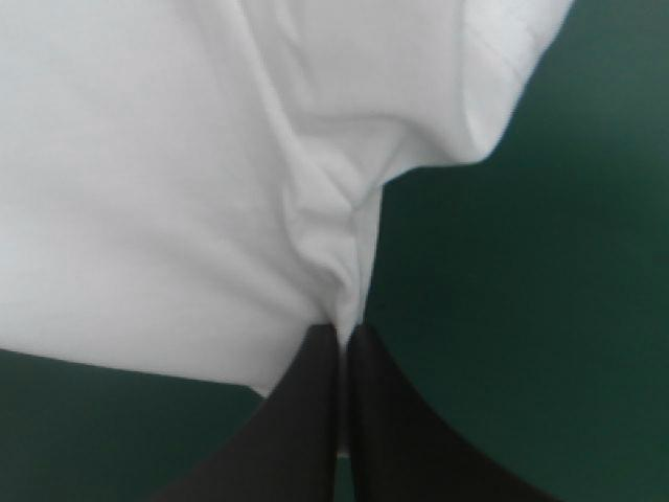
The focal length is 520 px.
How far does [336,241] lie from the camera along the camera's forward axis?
0.113 metres

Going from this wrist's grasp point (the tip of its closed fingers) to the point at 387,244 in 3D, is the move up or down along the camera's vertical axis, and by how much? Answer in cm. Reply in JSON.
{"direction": "up", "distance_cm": 2.8}

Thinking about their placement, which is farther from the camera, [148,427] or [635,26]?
[148,427]

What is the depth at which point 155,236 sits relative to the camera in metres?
0.121

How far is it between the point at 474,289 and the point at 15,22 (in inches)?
4.64

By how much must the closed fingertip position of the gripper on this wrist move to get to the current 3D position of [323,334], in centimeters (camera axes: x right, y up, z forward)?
(-0.3, 0.9, -1.0)

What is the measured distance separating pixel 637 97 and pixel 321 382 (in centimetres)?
8.0

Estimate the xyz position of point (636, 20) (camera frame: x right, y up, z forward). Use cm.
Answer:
(5.4, 3.7, 9.3)

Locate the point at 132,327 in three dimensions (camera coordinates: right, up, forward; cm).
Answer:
(-4.9, -2.5, 12.7)

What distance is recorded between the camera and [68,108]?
0.115 meters

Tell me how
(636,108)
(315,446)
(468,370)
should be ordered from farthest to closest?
(468,370), (636,108), (315,446)

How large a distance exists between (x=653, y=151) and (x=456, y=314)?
5.6cm

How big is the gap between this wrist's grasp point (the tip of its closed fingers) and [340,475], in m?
0.056

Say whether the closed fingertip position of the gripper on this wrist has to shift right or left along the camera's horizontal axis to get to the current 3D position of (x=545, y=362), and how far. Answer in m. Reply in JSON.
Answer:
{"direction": "right", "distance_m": 0.052}

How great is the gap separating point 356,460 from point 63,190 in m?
0.088

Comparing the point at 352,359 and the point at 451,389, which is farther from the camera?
the point at 451,389

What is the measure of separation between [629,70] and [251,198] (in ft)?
0.259

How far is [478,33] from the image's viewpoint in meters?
0.095

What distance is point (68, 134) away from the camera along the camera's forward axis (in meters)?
0.117

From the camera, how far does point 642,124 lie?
101 millimetres

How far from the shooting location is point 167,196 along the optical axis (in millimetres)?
118

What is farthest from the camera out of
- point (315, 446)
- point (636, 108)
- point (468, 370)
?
point (468, 370)

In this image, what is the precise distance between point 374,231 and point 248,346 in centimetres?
4.3

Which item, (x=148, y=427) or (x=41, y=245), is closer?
(x=41, y=245)

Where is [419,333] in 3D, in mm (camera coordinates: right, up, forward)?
(22, -28, 134)

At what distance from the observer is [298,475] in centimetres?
6.4

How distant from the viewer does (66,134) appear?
0.117 m
